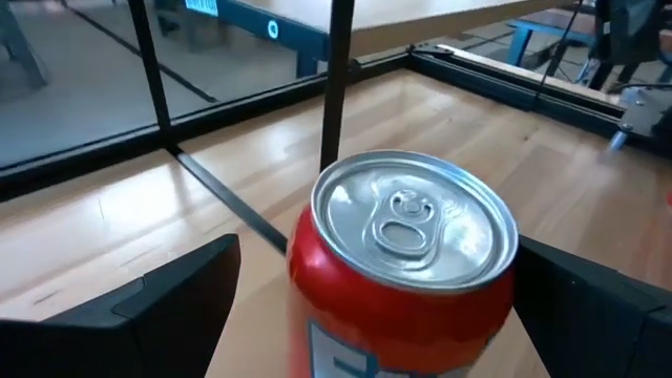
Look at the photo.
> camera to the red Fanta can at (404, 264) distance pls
7.8 centimetres
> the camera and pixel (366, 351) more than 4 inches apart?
nope
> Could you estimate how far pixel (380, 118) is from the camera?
41.5 centimetres
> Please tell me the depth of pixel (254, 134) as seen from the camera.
35.5 centimetres
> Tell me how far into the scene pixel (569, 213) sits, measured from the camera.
29.9 centimetres
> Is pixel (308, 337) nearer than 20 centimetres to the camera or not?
yep
